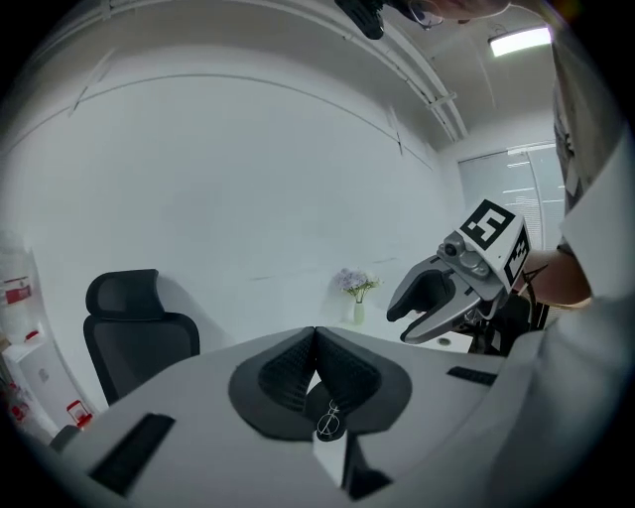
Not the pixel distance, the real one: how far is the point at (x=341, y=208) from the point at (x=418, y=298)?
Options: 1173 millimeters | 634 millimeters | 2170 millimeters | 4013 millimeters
634 millimeters
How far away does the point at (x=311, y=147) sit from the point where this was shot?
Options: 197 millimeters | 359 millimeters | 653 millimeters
653 millimeters
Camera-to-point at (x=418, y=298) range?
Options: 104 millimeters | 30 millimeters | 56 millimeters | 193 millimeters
193 millimeters
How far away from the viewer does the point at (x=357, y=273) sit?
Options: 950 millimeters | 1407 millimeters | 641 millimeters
641 millimeters
